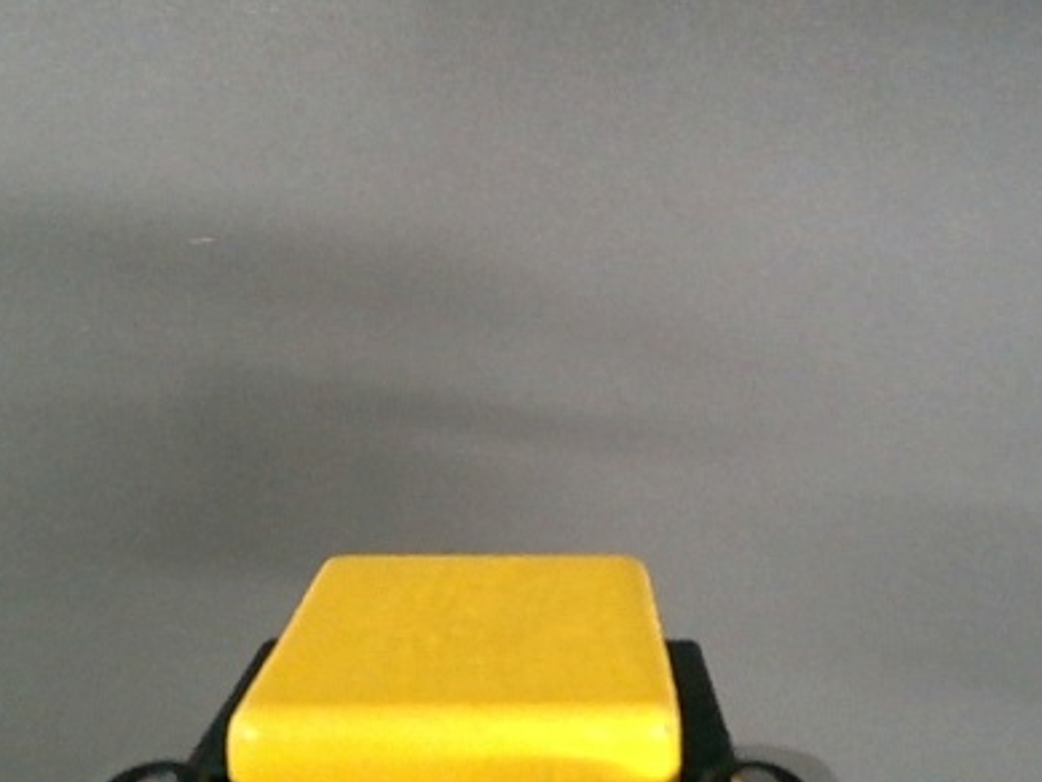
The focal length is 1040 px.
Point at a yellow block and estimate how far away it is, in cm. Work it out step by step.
Location: (456, 727)
Opposite edges: (231, 767), (679, 767)
Span in the image = 679 - 231 = 448 px
True span ≈ 4.8 cm
Distance = focal length × true span / span in the image = 1040 × 4.8 / 448 = 11.1 cm
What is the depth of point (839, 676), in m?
0.354
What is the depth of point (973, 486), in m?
0.336
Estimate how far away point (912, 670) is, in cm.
35.3
